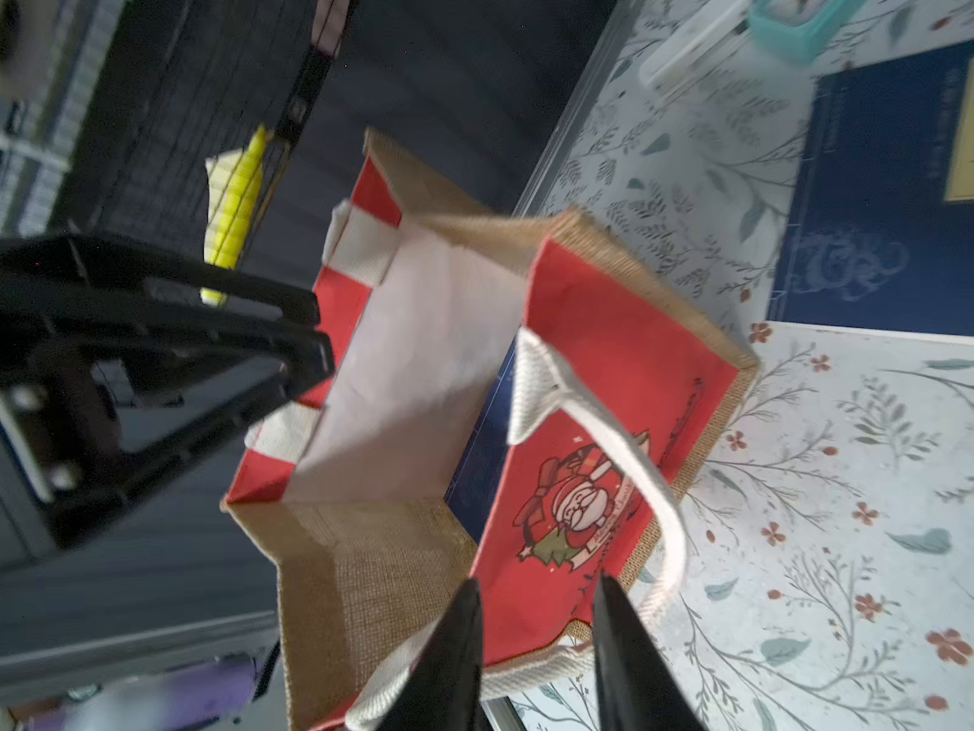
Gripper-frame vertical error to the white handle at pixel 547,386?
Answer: up 2.0 centimetres
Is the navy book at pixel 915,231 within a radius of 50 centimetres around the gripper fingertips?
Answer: yes
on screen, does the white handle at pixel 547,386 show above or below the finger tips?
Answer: above
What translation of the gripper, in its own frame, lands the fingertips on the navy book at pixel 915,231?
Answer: right 23.7 centimetres, up 4.1 centimetres, forward 21.5 centimetres
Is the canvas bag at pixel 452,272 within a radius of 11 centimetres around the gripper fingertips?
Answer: no
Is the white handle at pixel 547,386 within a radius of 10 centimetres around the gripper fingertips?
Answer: yes
